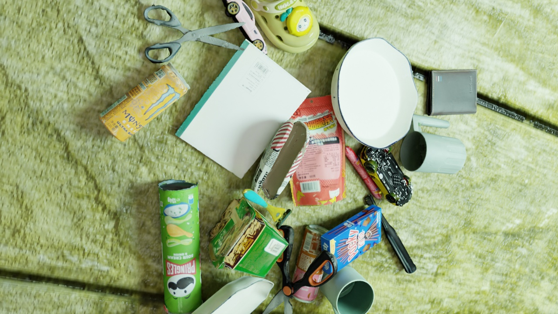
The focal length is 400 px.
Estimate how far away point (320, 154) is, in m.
0.731
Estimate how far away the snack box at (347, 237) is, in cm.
80.5
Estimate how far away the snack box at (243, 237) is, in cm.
73.4
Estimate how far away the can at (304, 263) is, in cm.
80.9
